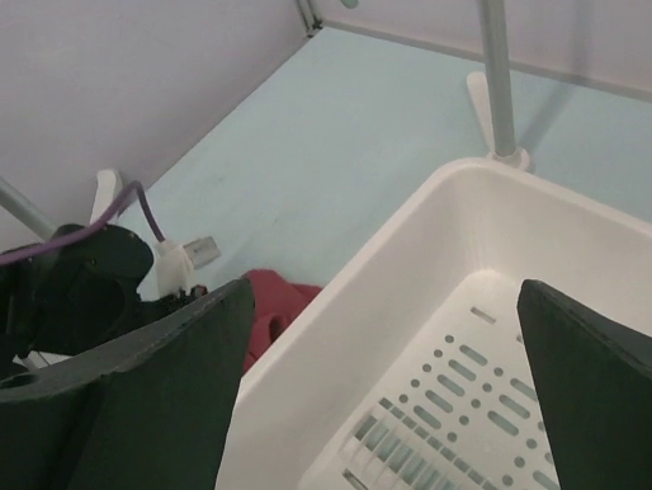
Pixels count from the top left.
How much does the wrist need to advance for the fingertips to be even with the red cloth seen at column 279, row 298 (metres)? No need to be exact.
0.21 m
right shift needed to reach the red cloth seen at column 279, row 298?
No
